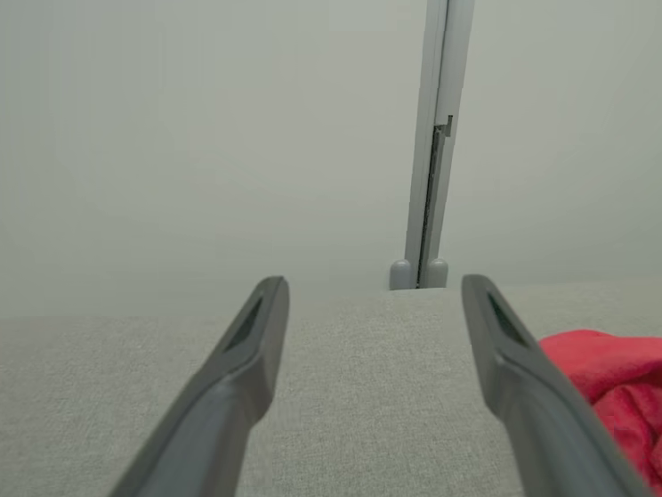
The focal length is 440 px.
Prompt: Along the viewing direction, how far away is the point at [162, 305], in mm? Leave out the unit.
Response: 784

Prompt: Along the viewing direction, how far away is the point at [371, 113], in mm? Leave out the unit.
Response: 676

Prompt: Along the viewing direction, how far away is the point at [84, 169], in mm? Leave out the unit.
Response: 679

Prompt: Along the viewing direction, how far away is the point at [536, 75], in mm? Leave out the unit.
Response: 664

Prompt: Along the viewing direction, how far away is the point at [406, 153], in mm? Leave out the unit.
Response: 706

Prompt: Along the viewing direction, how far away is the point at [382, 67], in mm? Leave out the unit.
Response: 647

